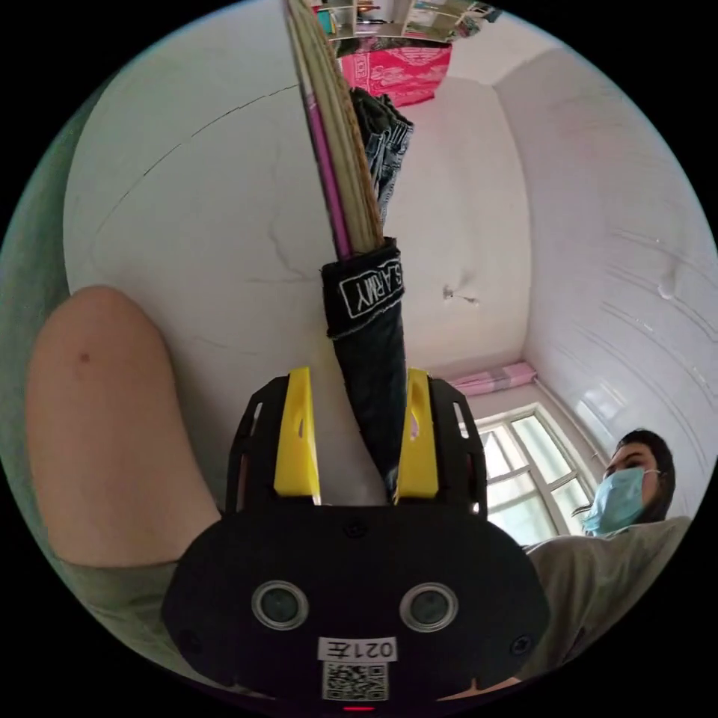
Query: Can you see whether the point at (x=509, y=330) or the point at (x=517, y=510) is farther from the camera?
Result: The point at (x=509, y=330).
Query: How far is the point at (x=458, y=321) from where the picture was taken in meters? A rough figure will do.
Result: 2.6 metres.
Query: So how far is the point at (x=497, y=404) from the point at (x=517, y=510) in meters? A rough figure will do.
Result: 1.4 metres.
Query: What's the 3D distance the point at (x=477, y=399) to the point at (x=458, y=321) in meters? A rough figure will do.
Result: 1.1 metres.
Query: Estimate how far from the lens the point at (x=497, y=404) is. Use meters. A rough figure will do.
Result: 2.5 metres.
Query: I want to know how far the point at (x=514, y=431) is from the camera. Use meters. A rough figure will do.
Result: 2.2 metres.
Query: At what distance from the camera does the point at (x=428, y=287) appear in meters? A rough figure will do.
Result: 2.3 metres.
